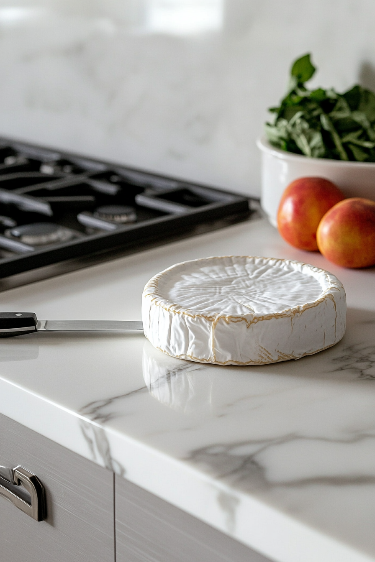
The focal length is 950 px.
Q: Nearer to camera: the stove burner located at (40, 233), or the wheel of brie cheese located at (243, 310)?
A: the wheel of brie cheese
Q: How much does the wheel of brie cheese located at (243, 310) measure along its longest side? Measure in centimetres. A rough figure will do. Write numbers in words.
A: eighteen centimetres
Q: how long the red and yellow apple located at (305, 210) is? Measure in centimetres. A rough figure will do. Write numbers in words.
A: eight centimetres
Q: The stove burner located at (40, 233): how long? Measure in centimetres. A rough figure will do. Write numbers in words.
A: eight centimetres
